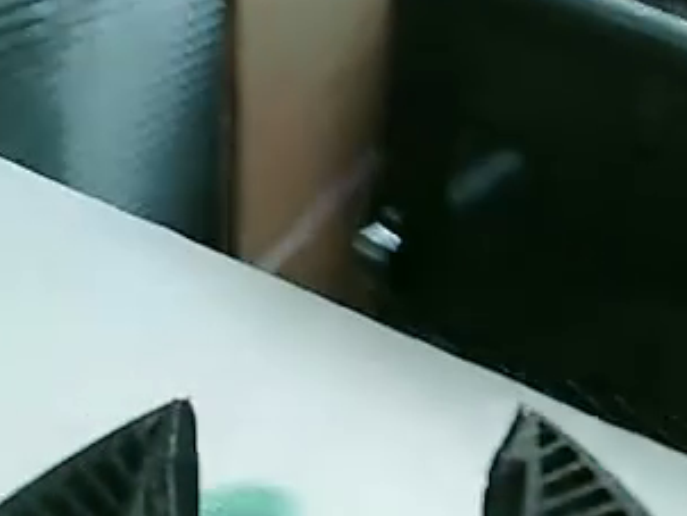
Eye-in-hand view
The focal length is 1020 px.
The estimated depth of pixel (233, 310) from the camera is 55.0 centimetres.
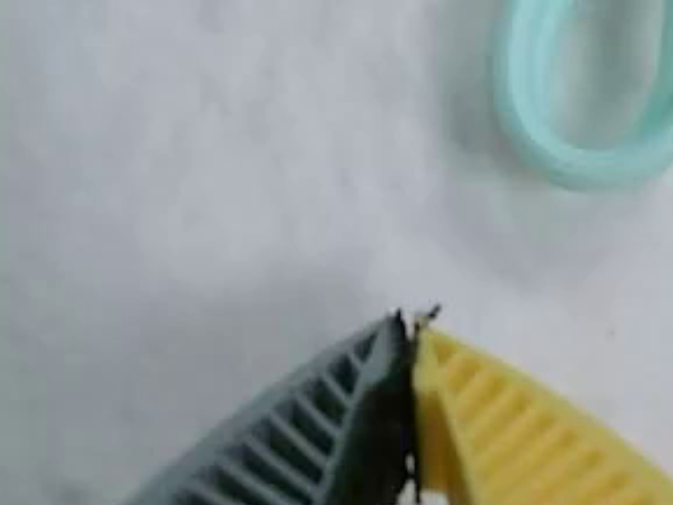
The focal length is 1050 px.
The estimated depth of pixel (650, 271) from the camera is 13.3 centimetres.
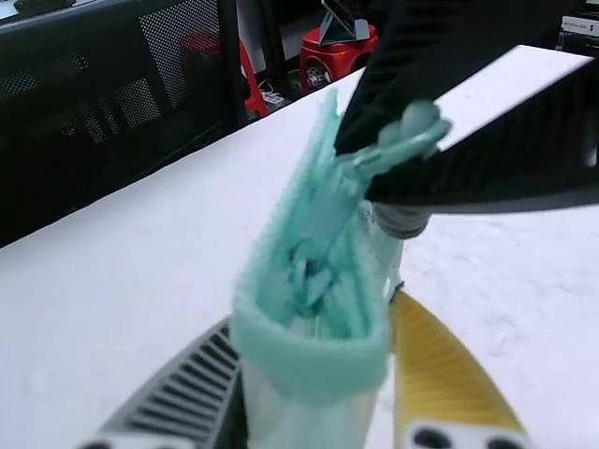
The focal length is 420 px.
The estimated depth of pixel (561, 421) from the camera is 24.4 centimetres.
